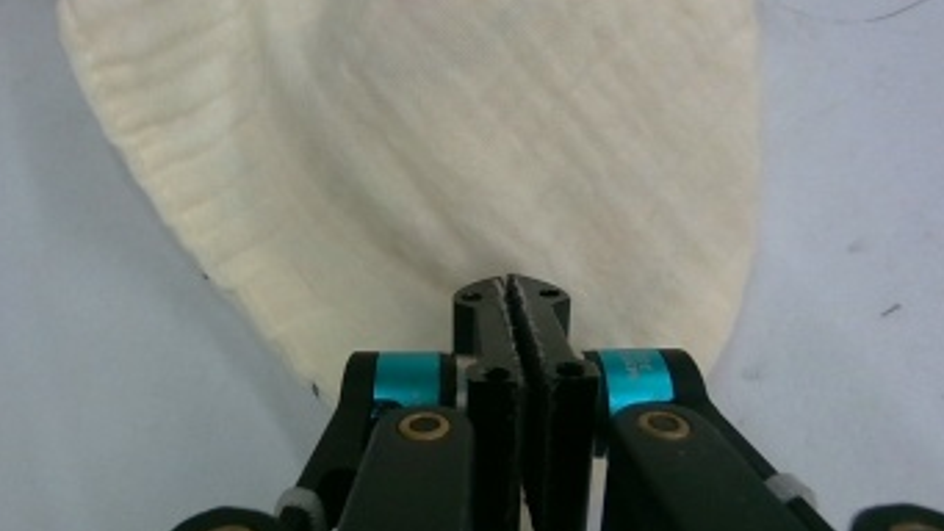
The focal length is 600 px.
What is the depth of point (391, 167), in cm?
11.5
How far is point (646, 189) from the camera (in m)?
0.11
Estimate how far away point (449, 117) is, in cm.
12.0
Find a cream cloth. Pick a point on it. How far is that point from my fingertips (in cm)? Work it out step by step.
Where the fingertips would meet: at (489, 341), depth: about 11.2 cm
Cream cloth: at (397, 136), depth: about 11.9 cm
Ahead = object depth - fingertip depth = 11.9 - 11.2 = 0.7 cm
Right of the fingertips: about -1.8 cm
Down from the fingertips: about -4.0 cm
Straight-line distance = sqrt(ahead^2 + right^2 + down^2) = sqrt(0.7^2 + (-1.8)^2 + (-4.0)^2) = 4.4 cm
